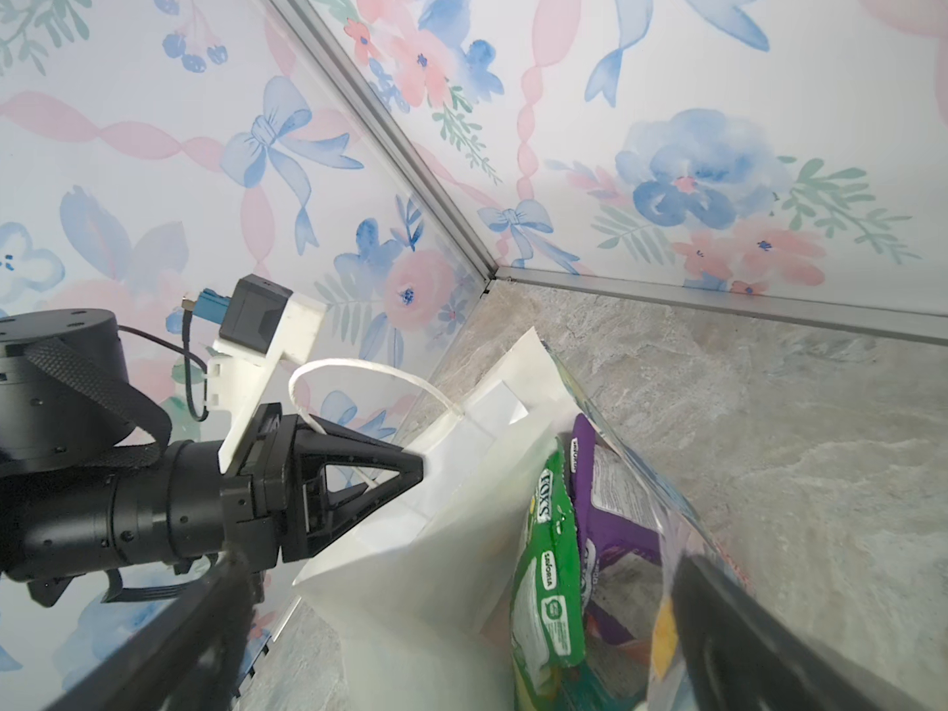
What planar nudge makes the fingers point straight at the green pack at (x=547, y=629)?
1. left by 52 millimeters; up by 181 millimeters
2. right by 52 millimeters; up by 181 millimeters
3. left by 52 millimeters; down by 181 millimeters
4. right by 52 millimeters; down by 181 millimeters
4.
How far away along the pointing direction is the green pack at (x=547, y=629) from the gripper fingertips?
1. 97 millimeters
2. 155 millimeters
3. 246 millimeters
4. 390 millimeters
1.
Should the end effector go left or right so it's aligned with the purple pack at (x=618, y=539)?
1. left
2. right
2.
After a 250 millimeters push forward along its pointing axis, is the end effector still shy of the purple pack at (x=618, y=539)?
1. Yes
2. No
2.
